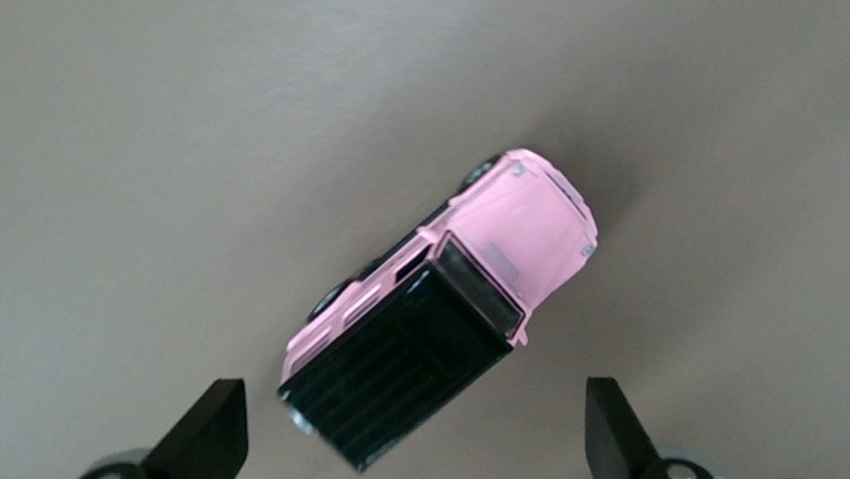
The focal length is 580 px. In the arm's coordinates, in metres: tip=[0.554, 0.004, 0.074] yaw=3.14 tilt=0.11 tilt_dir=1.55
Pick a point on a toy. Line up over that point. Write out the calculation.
Toy: pixel (416, 326)
Where the gripper would land: (421, 346)
Offset right in the picture: about -0.001 m
Offset up in the picture: about 0.007 m
Picture right, in the arm's axes = (cos(yaw), sin(yaw)) = (cos(3.14), sin(3.14)) = (-1.000, 0.002)
Picture up, in the arm's axes = (-sin(yaw), cos(yaw)) = (-0.002, -1.000)
Move = offset right * picture right + offset up * picture up = -0.001 * (-1.000, 0.002) + 0.007 * (-0.002, -1.000) = (0.001, -0.007) m
New position = tip + move = (0.554, 0.004) + (0.001, -0.007) = (0.555, -0.003) m
Distance to move = sqrt(0.001^2 + (-0.007)^2) = 0.007 m
Lined up to begin with (within 0.02 m)? 0.007 < 0.02, so yes
